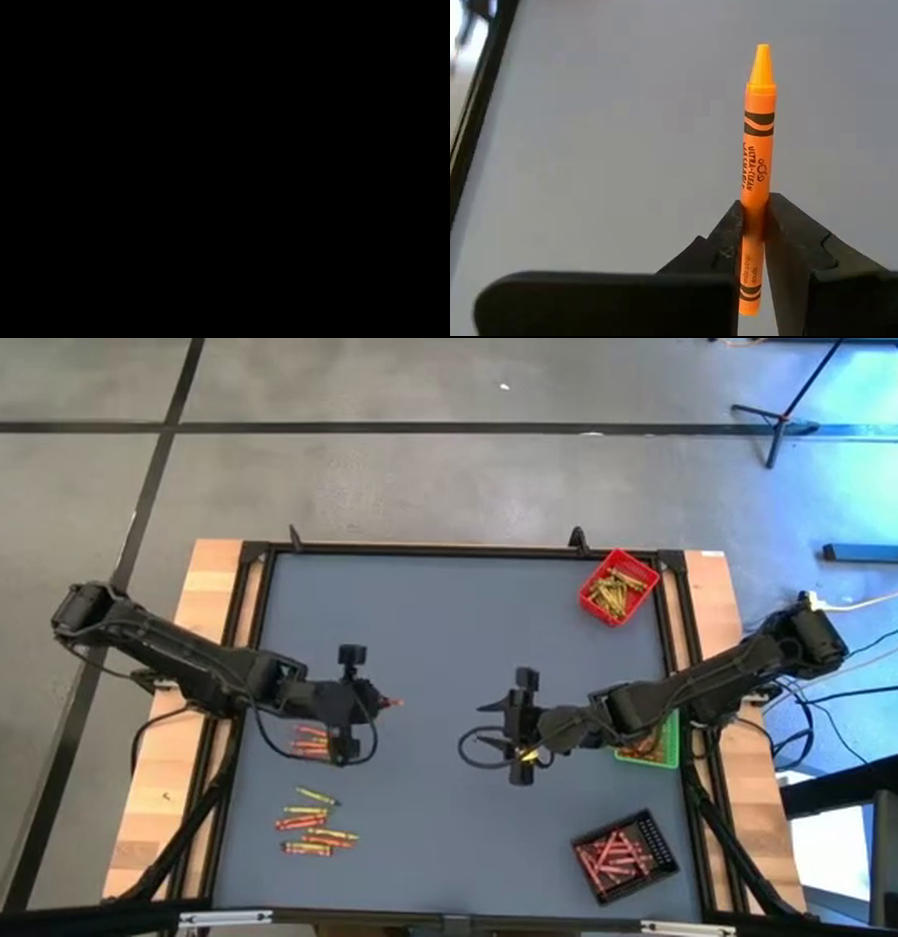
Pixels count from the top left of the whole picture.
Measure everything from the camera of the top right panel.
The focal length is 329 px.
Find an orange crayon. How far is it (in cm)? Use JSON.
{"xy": [754, 143], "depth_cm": 9.3}
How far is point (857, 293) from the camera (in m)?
0.04
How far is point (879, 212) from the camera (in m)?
0.21
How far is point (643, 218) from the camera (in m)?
0.28
